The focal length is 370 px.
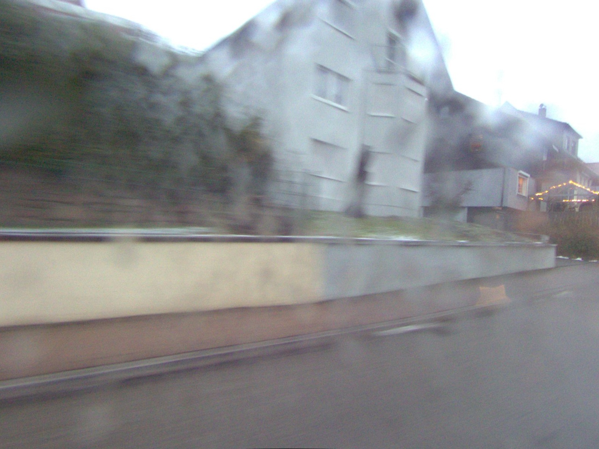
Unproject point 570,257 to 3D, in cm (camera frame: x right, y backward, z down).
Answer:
(1309, -1807, 153)

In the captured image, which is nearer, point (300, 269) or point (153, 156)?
point (300, 269)

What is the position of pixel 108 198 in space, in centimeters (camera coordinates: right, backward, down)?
(-375, -714, -48)

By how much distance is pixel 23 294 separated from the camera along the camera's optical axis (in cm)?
478

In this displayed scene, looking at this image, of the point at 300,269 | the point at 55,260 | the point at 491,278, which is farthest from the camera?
the point at 491,278

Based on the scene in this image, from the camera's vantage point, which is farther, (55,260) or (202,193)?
(202,193)

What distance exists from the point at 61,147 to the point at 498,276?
36.8ft

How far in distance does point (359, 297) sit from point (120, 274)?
4.23m

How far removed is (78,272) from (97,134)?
2.83 meters

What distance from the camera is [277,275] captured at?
6301 mm

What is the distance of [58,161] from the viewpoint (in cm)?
650

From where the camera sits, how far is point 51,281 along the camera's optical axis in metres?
4.91

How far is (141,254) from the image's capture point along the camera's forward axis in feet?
17.7

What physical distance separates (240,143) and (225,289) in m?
5.74

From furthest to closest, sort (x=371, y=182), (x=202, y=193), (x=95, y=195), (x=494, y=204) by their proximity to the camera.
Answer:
(x=494, y=204)
(x=371, y=182)
(x=202, y=193)
(x=95, y=195)

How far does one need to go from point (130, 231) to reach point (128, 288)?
1030 mm

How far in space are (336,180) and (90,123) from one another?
29.6 ft

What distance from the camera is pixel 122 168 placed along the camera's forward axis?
6.89 m

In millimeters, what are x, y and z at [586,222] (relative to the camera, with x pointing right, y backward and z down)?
(13902, -18168, -85)

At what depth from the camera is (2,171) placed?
6417 mm

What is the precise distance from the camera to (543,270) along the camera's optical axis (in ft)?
41.3

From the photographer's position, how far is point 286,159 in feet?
40.6
